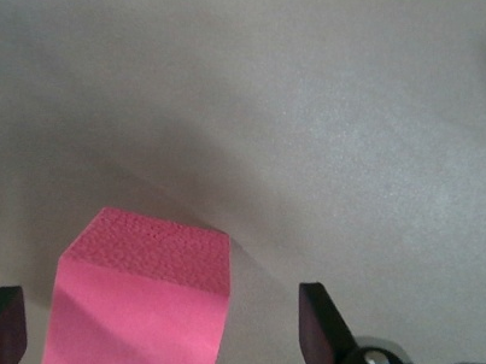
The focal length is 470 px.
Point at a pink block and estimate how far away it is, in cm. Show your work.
Position in the image: (144, 283)
Opposite edges: (52, 304), (221, 333)
Span in pixels = sqrt((221 - 52)^2 + (333 - 304)^2) = 171 px
Physical span: about 5.8 cm
Depth = focal length * physical span / span in pixels = 470 * 5.8 / 171 = 15.9 cm
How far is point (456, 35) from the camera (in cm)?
19.9
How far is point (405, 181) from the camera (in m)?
0.206
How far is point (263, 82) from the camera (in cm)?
20.5
